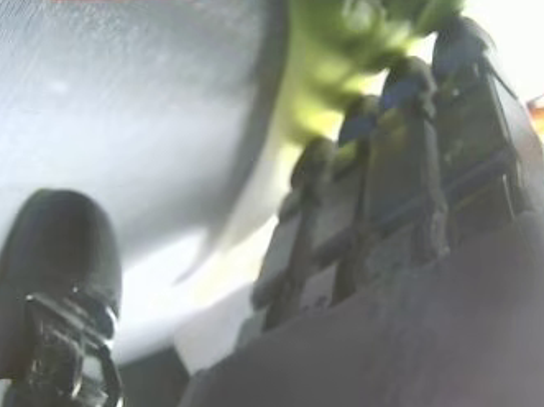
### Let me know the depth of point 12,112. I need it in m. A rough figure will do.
That's 0.14 metres.

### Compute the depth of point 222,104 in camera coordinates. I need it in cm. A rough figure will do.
I'd estimate 18 centimetres.

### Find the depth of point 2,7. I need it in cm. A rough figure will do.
11 centimetres or so.

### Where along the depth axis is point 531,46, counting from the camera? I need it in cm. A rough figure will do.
The camera is 26 centimetres from point 531,46.

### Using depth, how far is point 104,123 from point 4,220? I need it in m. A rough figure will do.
Approximately 0.07 metres.

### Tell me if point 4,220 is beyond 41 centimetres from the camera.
No.

